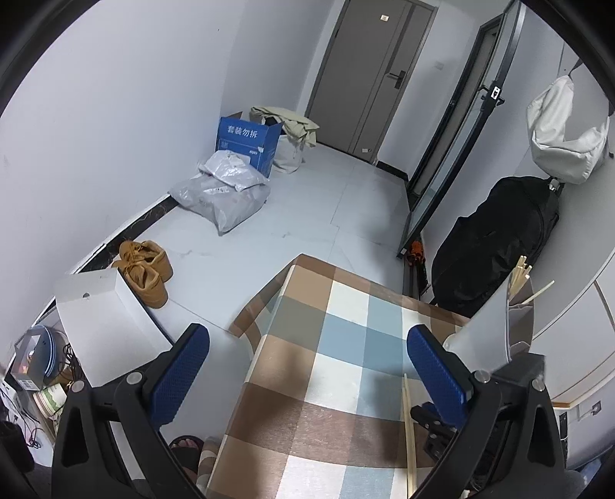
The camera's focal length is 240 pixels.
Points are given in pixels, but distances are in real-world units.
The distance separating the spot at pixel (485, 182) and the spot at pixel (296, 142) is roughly 110.4 cm.
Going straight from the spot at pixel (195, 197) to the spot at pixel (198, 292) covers 44.1 cm.
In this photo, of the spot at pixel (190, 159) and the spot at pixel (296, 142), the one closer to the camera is the spot at pixel (190, 159).
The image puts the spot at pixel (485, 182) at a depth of 73.8 cm.
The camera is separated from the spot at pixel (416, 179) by 195.8 cm.
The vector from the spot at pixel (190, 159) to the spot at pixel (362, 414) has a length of 114.3 cm.
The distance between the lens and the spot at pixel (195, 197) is 92.2 cm.
